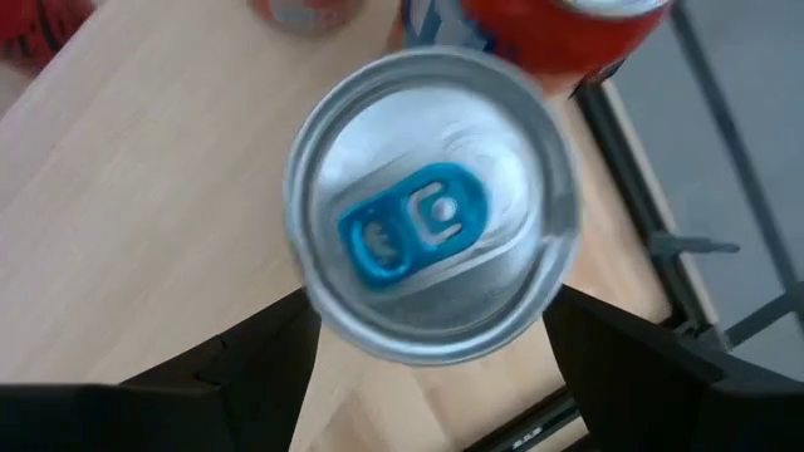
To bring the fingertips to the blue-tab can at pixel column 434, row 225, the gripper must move 0.004 meters to the left, 0.029 meters up and 0.024 meters back.
